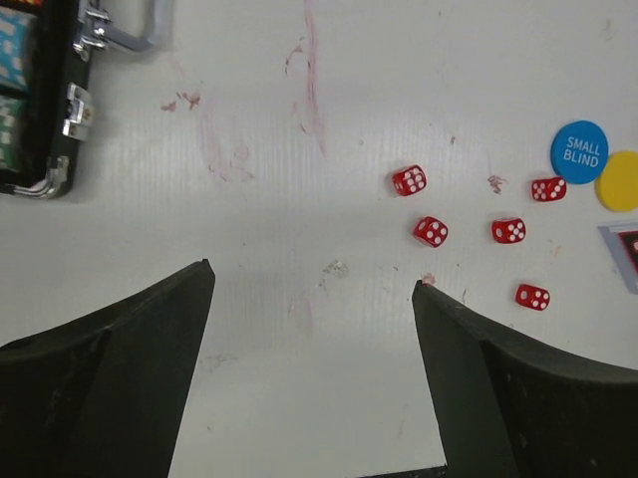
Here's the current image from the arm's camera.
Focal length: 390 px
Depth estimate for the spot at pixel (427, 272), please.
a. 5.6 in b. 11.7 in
b
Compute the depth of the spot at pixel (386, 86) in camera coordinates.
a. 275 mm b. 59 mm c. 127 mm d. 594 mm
a
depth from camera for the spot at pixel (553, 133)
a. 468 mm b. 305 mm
b
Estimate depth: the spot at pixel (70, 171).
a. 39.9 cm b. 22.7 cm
b
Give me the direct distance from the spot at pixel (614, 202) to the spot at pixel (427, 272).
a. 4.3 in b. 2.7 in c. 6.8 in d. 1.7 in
c
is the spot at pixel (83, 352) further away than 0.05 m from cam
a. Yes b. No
a
